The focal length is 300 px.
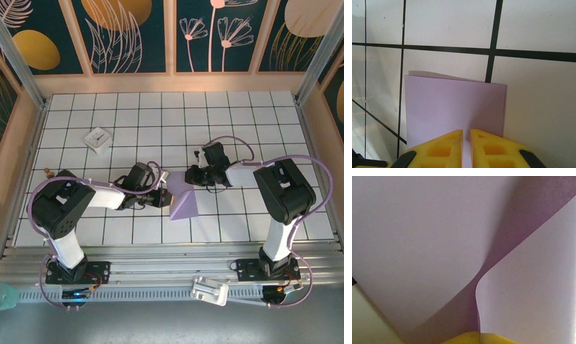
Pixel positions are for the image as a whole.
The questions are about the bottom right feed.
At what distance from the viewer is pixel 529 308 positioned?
112 millimetres

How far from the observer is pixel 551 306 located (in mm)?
119

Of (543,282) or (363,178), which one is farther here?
(543,282)

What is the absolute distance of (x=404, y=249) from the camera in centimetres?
8.7

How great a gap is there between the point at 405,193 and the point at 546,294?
0.067 metres

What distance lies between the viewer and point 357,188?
81 mm

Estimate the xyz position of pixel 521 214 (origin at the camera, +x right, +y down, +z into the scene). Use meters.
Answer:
(0.023, -0.018, 0.115)

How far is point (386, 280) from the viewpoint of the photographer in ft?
0.275

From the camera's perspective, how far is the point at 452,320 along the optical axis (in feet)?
0.311

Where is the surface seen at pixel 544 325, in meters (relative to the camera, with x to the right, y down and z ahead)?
(0.032, 0.026, 0.116)

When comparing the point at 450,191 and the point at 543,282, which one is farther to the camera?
the point at 543,282

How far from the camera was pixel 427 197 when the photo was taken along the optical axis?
9.2cm

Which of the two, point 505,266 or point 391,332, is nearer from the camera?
point 391,332

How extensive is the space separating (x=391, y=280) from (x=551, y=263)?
6.7 cm

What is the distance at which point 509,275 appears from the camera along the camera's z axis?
4.26 inches

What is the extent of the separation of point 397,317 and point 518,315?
45 mm

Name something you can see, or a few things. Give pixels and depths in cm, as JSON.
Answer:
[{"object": "paper", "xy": [400, 194], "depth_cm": 8.7}]
